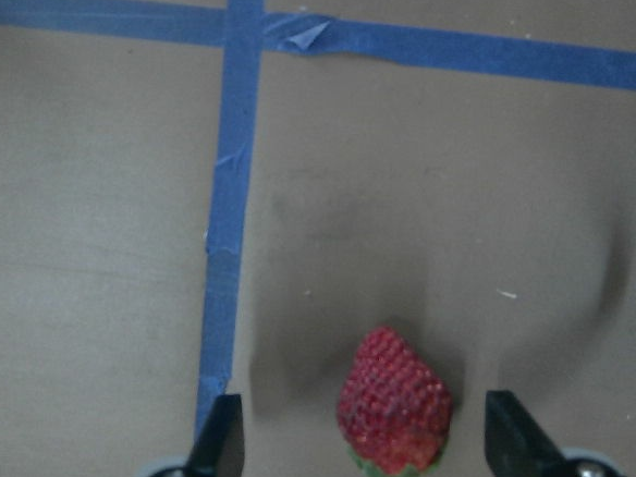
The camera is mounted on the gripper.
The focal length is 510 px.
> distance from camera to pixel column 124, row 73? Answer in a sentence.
Seen from the camera, pixel column 124, row 73 lies at a depth of 140 mm.
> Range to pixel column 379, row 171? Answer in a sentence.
The image puts pixel column 379, row 171 at a depth of 144 mm.
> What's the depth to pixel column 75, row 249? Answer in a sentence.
Pixel column 75, row 249 is at a depth of 150 mm.
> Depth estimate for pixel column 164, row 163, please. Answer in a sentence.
Pixel column 164, row 163 appears at a camera distance of 144 mm.
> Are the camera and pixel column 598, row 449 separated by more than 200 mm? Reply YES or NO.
NO
